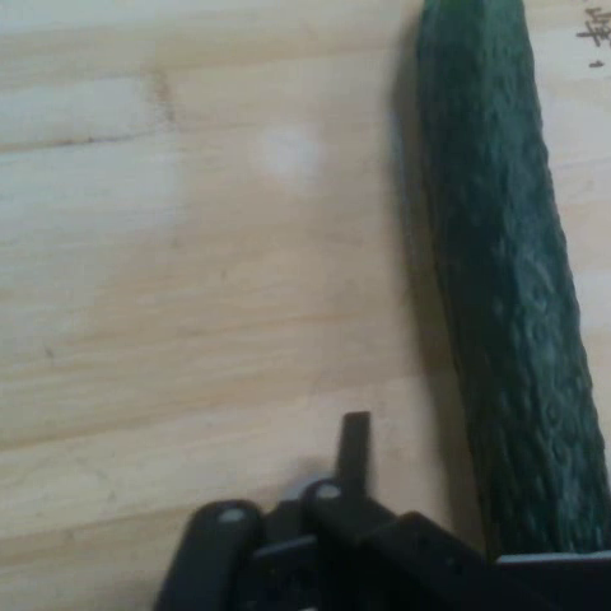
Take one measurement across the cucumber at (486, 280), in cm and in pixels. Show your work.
True size ≈ 3.5 cm
Opposite edges: (441, 289), (567, 266)
Size in the image = √((567 - 441)² + (289 - 266)²) = 128 px
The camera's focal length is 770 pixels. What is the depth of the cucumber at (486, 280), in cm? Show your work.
Depth = focal length · true size / size in the image = 770 · 3.5 / 128 = 21.1 cm
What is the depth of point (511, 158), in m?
0.21
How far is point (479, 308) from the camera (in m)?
0.20
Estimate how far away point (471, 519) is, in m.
0.21
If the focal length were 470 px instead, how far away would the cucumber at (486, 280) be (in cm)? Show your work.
Depth = focal length · true size / size in the image = 470 · 3.5 / 128 = 12.9 cm
